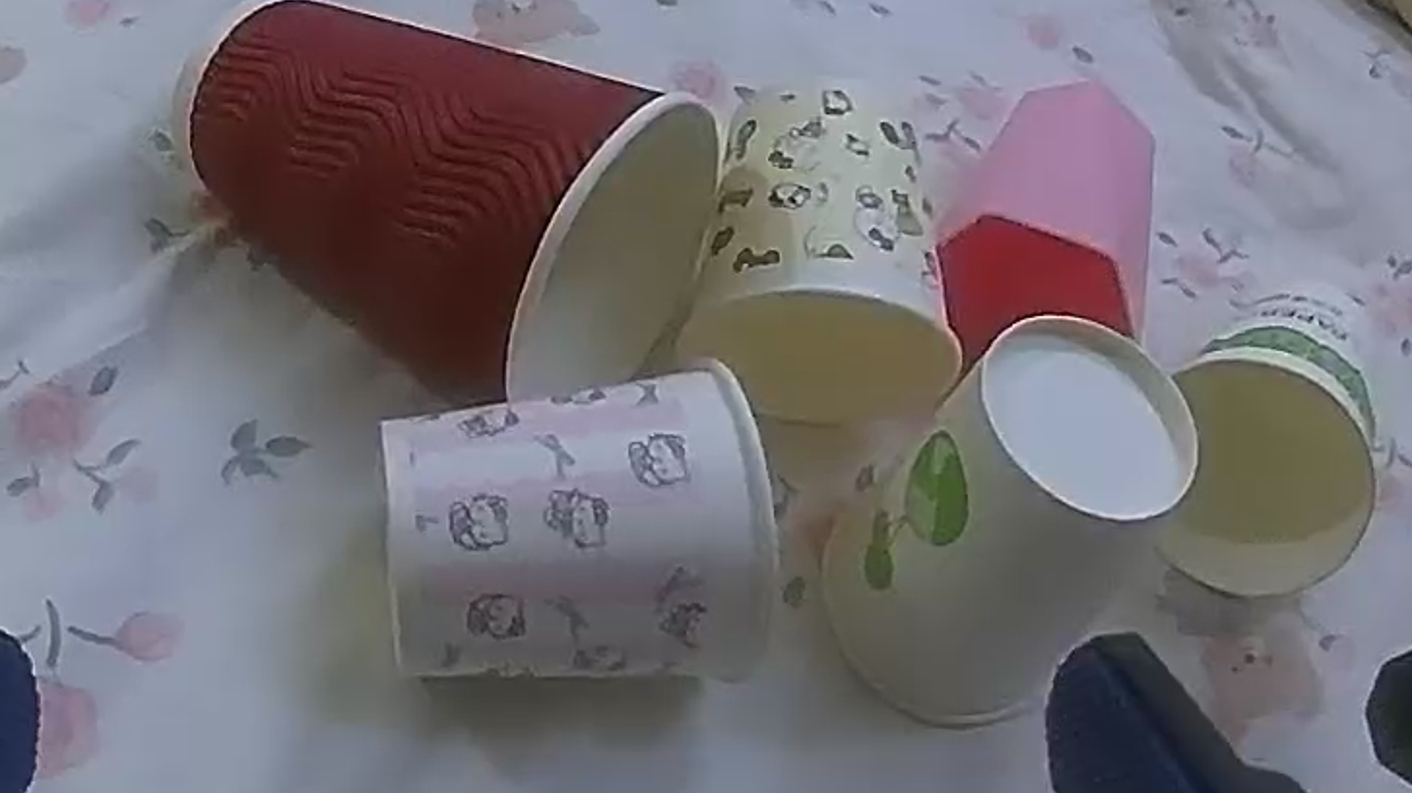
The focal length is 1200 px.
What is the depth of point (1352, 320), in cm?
29.3
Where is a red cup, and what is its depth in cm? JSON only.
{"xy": [493, 212], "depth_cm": 25.4}
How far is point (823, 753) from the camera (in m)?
0.257
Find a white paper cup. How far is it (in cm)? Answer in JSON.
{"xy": [1011, 526], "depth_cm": 22.2}
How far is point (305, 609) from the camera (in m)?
0.257
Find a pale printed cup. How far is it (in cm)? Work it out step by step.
Location: (602, 536)
Edge pixels: (386, 535), (775, 520)
Size in pixels = sqrt((775 - 386)^2 + (535 - 520)^2) = 389 px
Real size: about 7.4 cm
Distance = focal length * real size / size in pixels = 1200 * 7.4 / 389 = 22.8 cm
